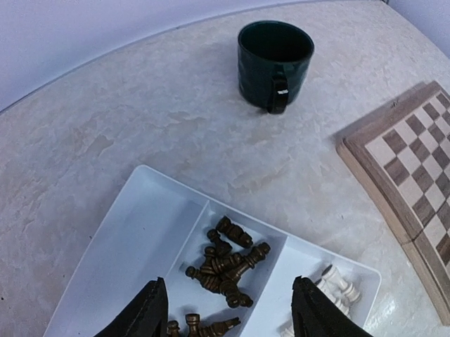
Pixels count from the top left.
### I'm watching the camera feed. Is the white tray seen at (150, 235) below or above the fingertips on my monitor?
above

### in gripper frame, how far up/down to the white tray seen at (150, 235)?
down 82 millimeters

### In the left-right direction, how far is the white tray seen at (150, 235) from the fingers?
left 78 millimeters

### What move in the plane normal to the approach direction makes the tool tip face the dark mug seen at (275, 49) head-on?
right 66 millimeters, up 98 millimeters

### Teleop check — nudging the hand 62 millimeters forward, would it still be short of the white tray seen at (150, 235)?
yes

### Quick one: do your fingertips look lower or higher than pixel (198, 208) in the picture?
lower

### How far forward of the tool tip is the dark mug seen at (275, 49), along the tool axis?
274 millimeters

